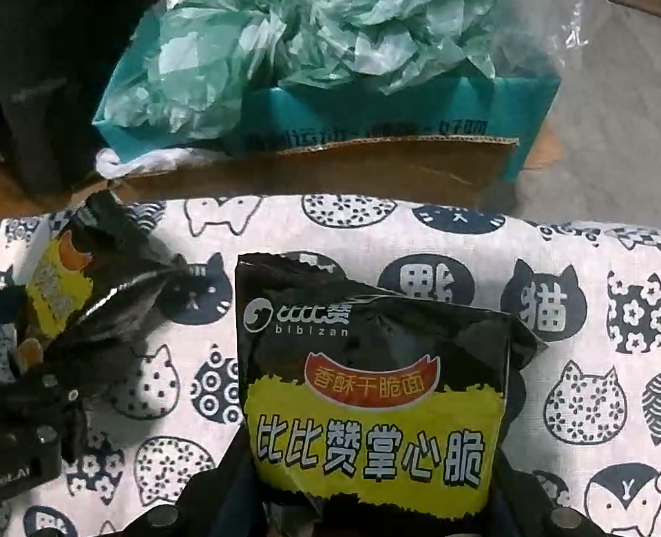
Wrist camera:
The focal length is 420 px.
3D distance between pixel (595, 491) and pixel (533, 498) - 102 mm.
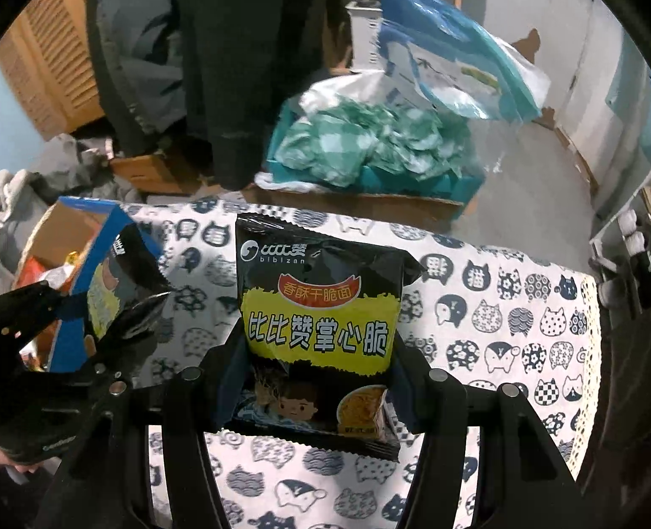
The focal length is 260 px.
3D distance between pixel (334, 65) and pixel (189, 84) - 337 mm.
